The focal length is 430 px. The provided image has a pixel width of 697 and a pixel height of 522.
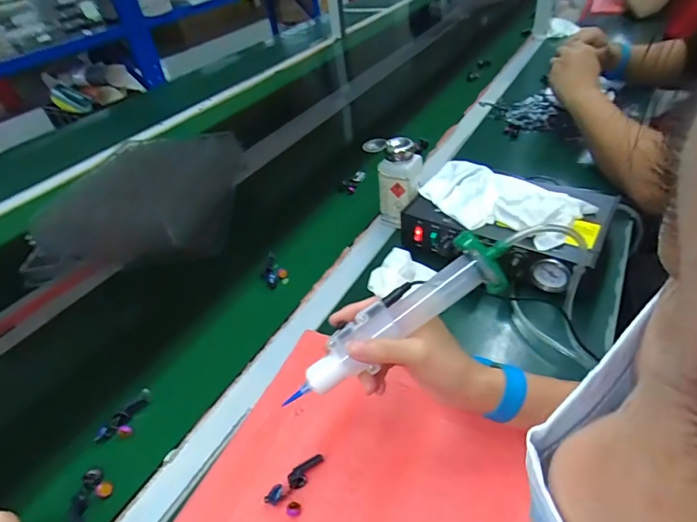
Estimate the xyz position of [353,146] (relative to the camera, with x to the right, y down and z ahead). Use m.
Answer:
(0.019, -0.445, 1.676)

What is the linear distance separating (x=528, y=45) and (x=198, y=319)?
43.56 inches

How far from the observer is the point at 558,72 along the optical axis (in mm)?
769

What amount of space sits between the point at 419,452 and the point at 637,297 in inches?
21.21

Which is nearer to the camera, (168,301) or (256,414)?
(256,414)

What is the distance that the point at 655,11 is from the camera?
1.35m

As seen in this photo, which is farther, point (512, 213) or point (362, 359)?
point (512, 213)

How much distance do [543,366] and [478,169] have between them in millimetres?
295

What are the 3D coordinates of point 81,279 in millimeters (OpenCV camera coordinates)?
(-378, 26, 613)

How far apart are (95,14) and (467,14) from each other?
175.4 centimetres

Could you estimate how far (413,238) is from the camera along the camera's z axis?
0.58 m

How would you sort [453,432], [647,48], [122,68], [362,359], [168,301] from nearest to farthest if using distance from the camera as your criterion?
[362,359], [453,432], [168,301], [647,48], [122,68]

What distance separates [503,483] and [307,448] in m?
0.17

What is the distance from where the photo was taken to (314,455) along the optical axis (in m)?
0.39

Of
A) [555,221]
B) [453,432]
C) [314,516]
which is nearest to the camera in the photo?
[314,516]

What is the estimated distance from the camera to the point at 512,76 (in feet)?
3.83

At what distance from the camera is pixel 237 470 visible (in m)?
0.38

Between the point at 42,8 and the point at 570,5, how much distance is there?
2.33m

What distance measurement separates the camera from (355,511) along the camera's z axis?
1.140ft

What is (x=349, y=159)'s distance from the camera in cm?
174.4

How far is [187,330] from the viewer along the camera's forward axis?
29.88 inches

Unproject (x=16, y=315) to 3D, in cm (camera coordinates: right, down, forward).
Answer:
(-44.2, 7.3, 57.7)

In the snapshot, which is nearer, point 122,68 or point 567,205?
point 567,205
